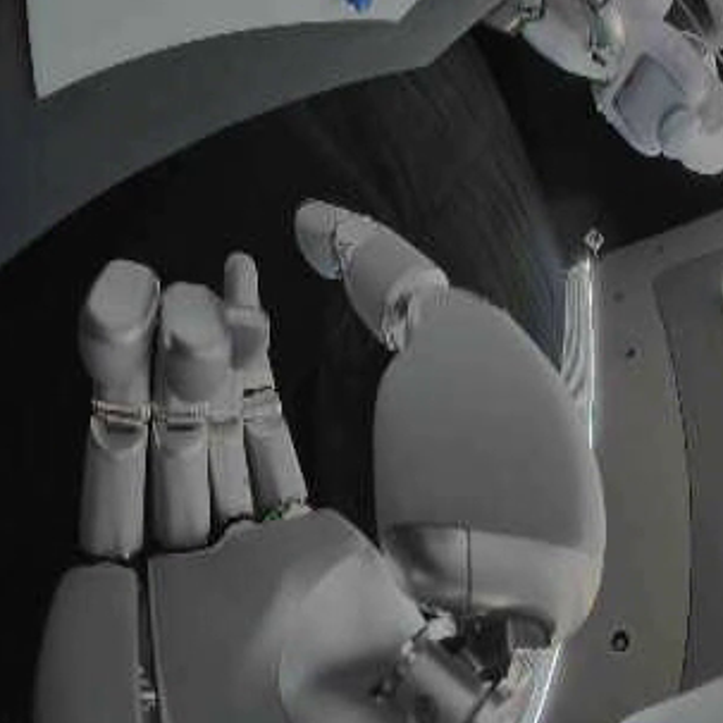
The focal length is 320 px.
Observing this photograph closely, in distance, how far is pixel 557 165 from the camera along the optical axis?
2.277 meters

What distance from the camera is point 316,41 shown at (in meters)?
0.256

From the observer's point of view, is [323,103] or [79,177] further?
[323,103]

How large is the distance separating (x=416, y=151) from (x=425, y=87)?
1.141 ft

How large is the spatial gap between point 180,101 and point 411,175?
1.057 metres

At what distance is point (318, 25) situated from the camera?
231 millimetres

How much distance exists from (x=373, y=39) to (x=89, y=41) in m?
0.364

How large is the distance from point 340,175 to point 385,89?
446 millimetres

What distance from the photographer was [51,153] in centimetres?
11.7

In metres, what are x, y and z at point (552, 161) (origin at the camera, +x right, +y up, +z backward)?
(1.637, 1.275, -2.264)

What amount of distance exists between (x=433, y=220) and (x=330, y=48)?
972mm

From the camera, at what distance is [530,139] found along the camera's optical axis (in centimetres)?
221.0

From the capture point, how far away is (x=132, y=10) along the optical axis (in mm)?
87

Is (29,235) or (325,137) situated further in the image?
(325,137)

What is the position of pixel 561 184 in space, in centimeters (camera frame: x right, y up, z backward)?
(177.6, 116.1, -237.3)

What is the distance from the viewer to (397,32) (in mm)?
358

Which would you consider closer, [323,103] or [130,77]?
[130,77]

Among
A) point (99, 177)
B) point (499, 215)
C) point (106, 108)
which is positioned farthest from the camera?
point (499, 215)

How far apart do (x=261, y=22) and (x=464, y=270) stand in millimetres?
1293

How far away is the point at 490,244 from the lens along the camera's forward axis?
1.570 m

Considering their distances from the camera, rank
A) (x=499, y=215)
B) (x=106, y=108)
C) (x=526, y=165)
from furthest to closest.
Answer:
(x=526, y=165) > (x=499, y=215) > (x=106, y=108)

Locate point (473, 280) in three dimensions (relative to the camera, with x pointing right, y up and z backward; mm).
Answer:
(511, 284, -1409)

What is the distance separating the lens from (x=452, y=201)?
4.295ft
